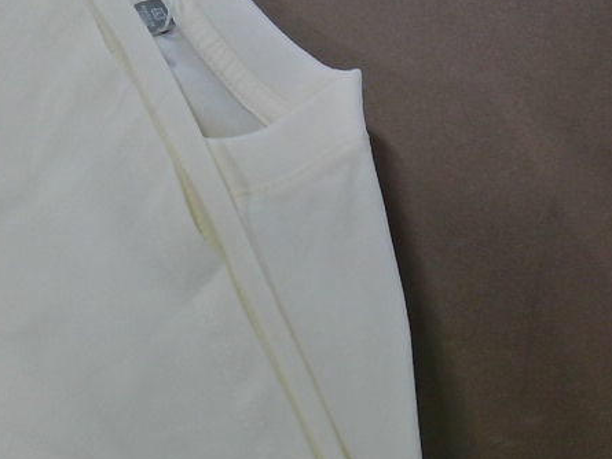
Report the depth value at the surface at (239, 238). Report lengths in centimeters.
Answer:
23.3 cm
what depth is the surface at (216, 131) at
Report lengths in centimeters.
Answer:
24.6 cm
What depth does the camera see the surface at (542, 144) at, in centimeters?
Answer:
20.5 cm
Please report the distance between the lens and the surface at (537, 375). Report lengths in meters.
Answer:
0.199 m
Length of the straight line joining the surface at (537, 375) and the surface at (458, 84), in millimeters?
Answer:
101 mm
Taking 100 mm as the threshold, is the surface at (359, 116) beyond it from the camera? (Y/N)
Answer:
Y
